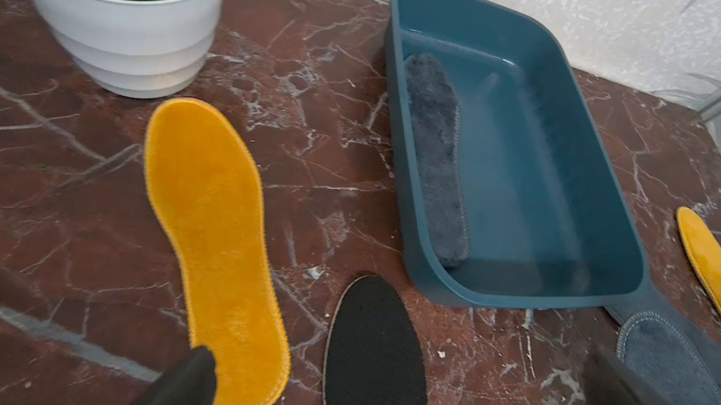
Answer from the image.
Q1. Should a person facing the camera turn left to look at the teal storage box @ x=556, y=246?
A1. Yes

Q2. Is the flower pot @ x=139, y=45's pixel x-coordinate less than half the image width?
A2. Yes

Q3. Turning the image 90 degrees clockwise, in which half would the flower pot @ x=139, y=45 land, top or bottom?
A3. Top

